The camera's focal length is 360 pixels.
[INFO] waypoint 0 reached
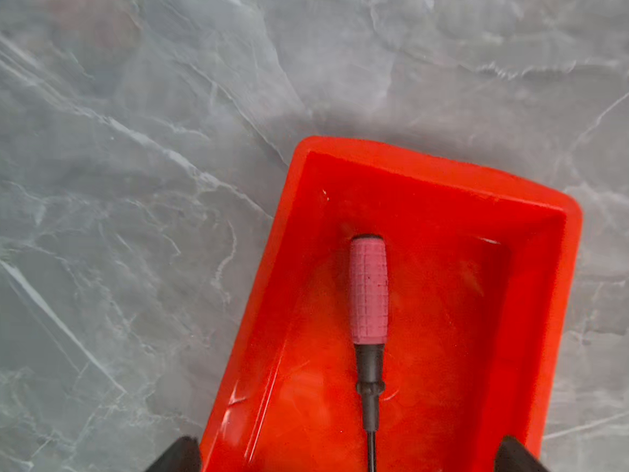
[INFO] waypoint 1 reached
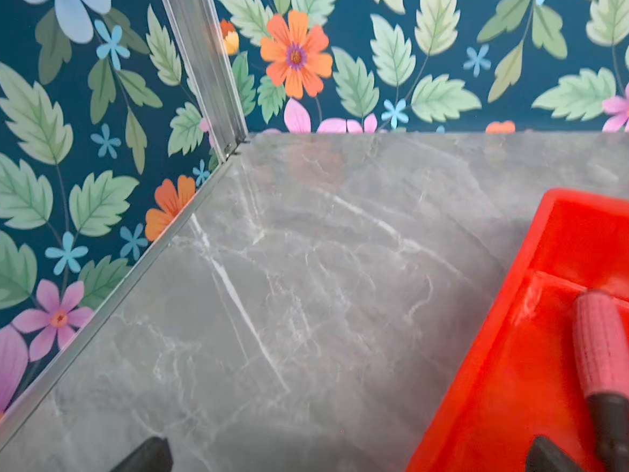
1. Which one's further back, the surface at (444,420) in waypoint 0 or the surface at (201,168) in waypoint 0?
That's the surface at (201,168) in waypoint 0.
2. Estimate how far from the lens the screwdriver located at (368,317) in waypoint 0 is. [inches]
Roughly 7.4in.
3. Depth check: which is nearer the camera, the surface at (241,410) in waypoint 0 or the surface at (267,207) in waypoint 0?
The surface at (241,410) in waypoint 0 is the nearer one.
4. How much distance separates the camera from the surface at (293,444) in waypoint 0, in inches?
Around 8.0in.
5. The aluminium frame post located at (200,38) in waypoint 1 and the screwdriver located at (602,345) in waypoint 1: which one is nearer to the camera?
The screwdriver is nearer.
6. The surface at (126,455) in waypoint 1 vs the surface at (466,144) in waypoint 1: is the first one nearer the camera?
Yes.
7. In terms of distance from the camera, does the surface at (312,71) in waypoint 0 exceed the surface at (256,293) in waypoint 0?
Yes.
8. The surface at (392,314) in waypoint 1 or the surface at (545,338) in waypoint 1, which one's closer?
Going with the surface at (545,338) in waypoint 1.
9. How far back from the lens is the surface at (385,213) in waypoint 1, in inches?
Maybe 12.5in.
